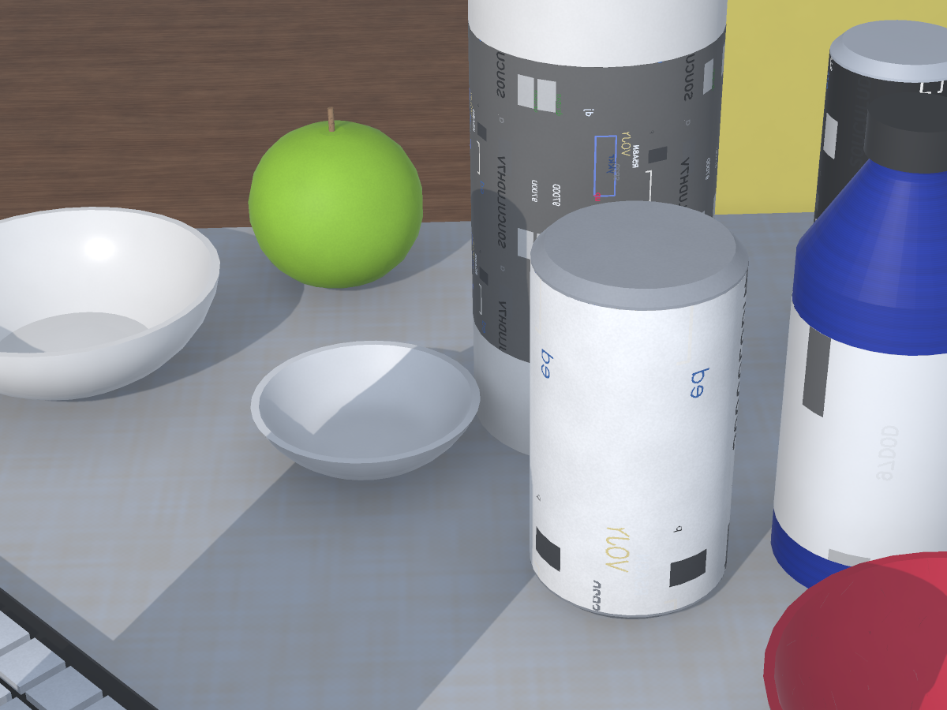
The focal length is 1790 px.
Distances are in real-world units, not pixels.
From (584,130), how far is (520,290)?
0.068 meters

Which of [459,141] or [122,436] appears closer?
[122,436]

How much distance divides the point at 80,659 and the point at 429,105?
2391 mm

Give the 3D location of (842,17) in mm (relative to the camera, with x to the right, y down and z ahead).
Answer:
(485, -444, 2354)

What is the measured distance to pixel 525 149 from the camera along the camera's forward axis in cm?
59.9

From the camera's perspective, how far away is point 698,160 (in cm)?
60.9

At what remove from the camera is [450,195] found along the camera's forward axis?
259.8 centimetres

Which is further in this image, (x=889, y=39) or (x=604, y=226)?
(x=889, y=39)

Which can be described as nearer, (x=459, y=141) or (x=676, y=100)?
(x=676, y=100)

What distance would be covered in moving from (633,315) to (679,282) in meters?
0.017

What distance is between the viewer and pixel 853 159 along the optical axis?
65.1 cm

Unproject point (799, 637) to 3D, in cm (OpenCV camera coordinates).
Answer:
(9.4, 8.2, 51.8)

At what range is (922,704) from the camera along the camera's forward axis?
0.534m

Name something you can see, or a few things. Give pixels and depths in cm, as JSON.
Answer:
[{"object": "bowl", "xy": [365, 408], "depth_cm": 68.3}, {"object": "bottle", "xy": [870, 358], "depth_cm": 53.8}]

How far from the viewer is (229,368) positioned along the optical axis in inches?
28.27

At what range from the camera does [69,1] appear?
3.327m

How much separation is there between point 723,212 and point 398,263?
178.2cm

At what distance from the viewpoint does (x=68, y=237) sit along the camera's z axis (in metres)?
0.757
